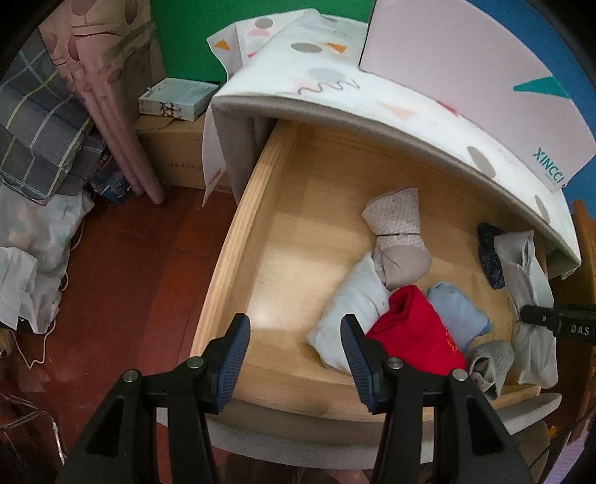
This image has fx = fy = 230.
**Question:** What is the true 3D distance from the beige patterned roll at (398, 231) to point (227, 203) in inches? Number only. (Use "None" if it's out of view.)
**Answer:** 19.8

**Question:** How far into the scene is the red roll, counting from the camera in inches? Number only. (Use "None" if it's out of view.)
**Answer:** 5.8

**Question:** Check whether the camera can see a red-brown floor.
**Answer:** Yes

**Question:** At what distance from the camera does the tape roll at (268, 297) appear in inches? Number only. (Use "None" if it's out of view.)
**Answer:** None

